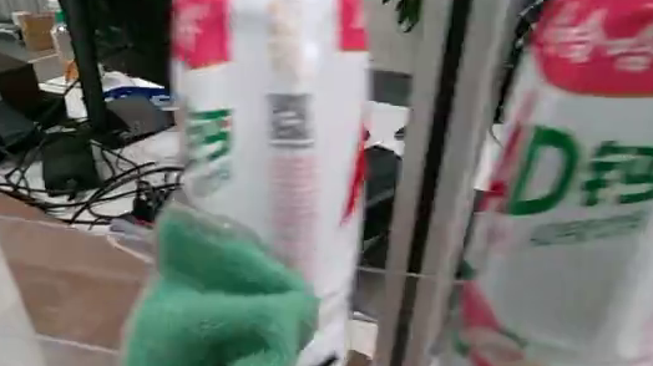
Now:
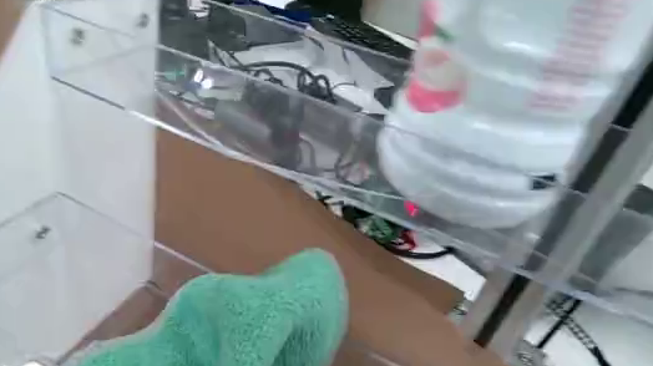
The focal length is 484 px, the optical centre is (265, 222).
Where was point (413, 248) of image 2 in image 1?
hidden
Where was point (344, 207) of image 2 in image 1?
hidden
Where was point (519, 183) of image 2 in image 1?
out of view
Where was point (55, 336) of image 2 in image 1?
out of view
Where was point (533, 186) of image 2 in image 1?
out of view
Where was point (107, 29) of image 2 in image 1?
out of view
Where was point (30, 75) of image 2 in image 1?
out of view
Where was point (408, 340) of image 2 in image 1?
out of view
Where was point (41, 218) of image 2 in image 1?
out of view
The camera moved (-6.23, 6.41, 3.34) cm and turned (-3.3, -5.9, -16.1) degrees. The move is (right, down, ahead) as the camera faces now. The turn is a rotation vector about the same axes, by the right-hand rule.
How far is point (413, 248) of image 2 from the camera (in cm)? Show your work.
Same point in image 1: hidden, so can't triangulate
Depth ≈ 47.7 cm
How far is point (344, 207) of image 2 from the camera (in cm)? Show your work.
Same point in image 1: hidden, so can't triangulate
Depth ≈ 50.1 cm
